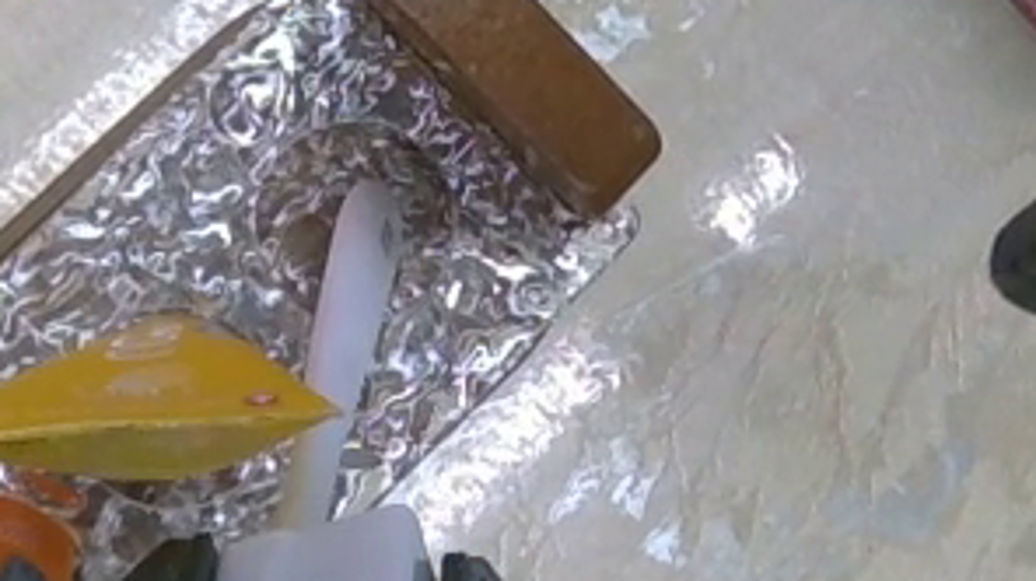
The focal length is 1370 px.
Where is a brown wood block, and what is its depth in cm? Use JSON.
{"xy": [512, 68], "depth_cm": 22.9}
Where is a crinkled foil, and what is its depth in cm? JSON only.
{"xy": [204, 218], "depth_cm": 23.5}
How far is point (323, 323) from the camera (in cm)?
22.0
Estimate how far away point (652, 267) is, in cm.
34.7
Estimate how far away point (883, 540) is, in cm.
36.3
